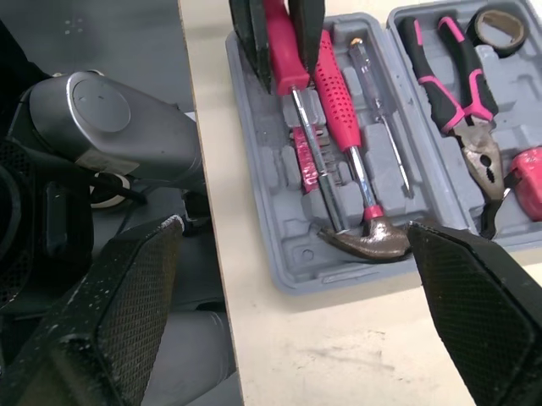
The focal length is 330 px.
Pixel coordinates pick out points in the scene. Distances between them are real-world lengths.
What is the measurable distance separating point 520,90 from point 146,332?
1.004 ft

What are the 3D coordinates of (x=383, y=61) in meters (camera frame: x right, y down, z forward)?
(0.084, -0.108, 0.245)

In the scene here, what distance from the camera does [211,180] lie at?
9.24 inches

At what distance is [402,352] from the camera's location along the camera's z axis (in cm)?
20.3

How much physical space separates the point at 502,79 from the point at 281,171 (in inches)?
7.35

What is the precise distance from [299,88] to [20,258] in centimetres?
23.0

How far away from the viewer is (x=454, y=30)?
25.5 centimetres

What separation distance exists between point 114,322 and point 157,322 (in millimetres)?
22

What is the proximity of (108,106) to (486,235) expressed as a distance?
342mm

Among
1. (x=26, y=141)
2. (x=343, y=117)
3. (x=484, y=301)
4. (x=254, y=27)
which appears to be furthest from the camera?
(x=26, y=141)

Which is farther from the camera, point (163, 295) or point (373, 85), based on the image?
point (373, 85)

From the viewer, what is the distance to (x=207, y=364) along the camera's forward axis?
1.058ft

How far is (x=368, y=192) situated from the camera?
0.716 feet

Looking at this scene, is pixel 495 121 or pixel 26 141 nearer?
pixel 495 121

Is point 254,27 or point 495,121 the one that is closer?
point 254,27

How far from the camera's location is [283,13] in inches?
7.41

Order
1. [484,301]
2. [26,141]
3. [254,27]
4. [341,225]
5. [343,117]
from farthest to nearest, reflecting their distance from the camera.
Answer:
[26,141] → [343,117] → [341,225] → [254,27] → [484,301]

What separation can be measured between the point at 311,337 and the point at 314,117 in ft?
0.480

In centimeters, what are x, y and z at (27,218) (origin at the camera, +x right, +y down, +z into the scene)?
(-18.1, 1.0, 24.4)

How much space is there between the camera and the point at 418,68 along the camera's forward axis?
0.811ft

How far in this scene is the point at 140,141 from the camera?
344 mm

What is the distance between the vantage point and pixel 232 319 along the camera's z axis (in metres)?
0.205

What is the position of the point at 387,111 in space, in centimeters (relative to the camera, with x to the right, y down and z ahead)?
(8.5, -6.9, 23.9)
